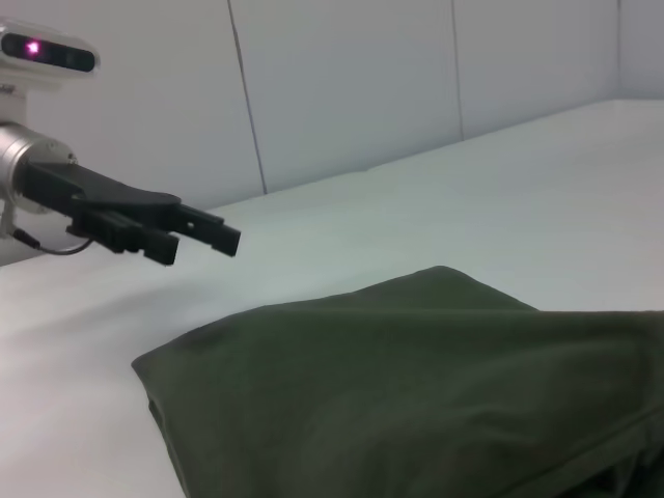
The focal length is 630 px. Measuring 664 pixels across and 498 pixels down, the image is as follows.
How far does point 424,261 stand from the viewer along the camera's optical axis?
1.893ft

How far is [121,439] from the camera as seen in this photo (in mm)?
383

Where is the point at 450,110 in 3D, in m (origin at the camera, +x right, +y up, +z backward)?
(0.204, 0.254, -1.134)

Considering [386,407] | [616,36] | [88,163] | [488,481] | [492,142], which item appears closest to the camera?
[488,481]

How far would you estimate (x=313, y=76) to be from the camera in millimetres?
988

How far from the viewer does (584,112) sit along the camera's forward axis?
1209mm

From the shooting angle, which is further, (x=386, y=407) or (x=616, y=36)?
(x=616, y=36)

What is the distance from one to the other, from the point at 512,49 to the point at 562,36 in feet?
0.418

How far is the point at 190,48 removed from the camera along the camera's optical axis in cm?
89.0

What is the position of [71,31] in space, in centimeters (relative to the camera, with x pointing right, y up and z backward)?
(-34.2, 28.3, -81.5)

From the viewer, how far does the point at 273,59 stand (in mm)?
951

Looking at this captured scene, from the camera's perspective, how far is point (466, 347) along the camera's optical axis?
40.2 cm

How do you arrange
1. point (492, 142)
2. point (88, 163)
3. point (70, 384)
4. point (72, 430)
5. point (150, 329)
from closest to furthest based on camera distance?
1. point (72, 430)
2. point (70, 384)
3. point (150, 329)
4. point (88, 163)
5. point (492, 142)

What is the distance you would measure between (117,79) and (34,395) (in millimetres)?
530

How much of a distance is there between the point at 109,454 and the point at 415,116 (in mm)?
855

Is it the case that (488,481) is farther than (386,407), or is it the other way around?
(386,407)

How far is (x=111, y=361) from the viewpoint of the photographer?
0.486 metres

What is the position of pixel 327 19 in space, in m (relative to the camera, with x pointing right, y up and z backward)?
(-0.016, 0.359, -0.977)

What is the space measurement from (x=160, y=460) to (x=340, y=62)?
777mm

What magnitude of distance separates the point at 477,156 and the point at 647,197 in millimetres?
366

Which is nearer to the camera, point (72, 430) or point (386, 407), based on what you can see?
point (386, 407)

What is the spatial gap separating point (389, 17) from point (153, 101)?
41.0 cm

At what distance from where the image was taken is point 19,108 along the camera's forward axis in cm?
53.3
